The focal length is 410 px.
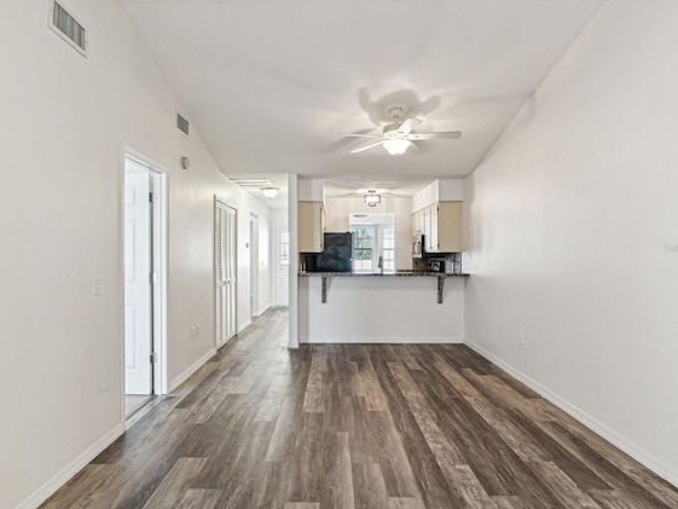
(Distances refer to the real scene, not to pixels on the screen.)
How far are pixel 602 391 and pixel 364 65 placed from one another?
3.15 metres

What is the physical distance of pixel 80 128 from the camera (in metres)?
2.49

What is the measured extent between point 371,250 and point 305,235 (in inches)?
132

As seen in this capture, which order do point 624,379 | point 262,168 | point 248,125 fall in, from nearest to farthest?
point 624,379, point 248,125, point 262,168

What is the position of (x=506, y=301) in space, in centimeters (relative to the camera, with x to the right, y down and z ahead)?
(184, 52, 464)

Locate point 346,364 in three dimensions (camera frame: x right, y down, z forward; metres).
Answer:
(0.08, 1.30, 4.90)

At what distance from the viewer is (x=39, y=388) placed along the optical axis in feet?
6.99

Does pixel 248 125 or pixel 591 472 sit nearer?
pixel 591 472

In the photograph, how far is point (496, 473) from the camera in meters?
2.50

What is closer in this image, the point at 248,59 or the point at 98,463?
the point at 98,463

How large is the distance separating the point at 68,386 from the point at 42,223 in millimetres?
968

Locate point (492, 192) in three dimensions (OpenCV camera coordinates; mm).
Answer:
(1839, -746, 5041)

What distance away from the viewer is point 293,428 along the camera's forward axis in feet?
10.1

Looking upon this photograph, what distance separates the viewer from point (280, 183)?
6.71 meters

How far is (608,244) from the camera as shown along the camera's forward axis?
2.97 meters

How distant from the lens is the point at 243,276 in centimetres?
699

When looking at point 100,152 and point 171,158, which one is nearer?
point 100,152

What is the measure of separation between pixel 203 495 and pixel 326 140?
12.2ft

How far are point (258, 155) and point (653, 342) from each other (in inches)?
168

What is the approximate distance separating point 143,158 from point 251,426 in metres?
2.29

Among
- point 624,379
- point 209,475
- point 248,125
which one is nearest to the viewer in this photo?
point 209,475

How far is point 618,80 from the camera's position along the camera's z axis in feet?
9.41

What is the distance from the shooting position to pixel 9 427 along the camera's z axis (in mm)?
1923
